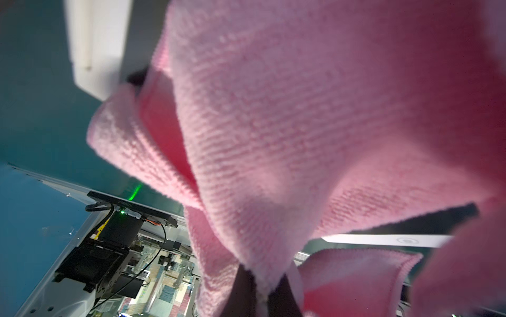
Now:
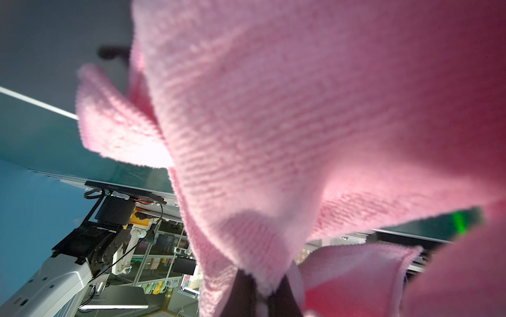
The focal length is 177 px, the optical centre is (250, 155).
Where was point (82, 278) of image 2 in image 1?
[87, 307]
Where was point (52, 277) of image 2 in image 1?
[58, 307]
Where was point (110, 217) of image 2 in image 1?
[115, 236]
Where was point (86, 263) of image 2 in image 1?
[94, 290]
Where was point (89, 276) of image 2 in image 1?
[92, 306]
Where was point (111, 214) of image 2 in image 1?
[118, 233]
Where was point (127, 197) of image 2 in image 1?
[139, 216]
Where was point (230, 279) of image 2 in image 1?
moved
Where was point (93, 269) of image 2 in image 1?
[97, 297]
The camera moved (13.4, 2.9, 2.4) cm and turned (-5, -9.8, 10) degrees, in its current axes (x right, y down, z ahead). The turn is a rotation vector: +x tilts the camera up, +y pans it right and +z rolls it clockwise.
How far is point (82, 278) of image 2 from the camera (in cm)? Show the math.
Match in image 1: (87, 307)
Lens distortion: small, but non-square pixels can throw off triangulation
Depth ~ 32.3 cm
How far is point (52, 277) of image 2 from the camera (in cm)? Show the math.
Match in image 1: (58, 307)
Lens distortion: small, but non-square pixels can throw off triangulation
Depth ~ 29.2 cm
